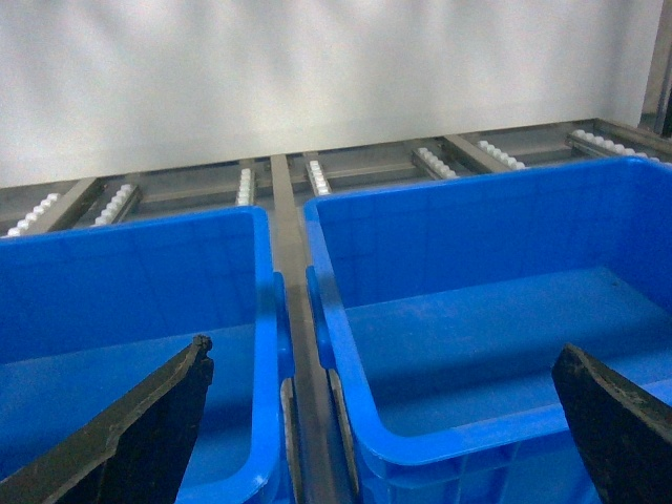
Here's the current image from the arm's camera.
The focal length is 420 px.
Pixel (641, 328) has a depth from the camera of 49.0 cm.
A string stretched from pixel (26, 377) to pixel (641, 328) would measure 71.1 cm.
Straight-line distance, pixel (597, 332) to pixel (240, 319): 42.2 cm.
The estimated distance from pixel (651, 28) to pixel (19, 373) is 151.1 cm.
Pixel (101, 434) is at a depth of 6.8 cm.
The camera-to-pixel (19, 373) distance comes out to 48.5 cm.
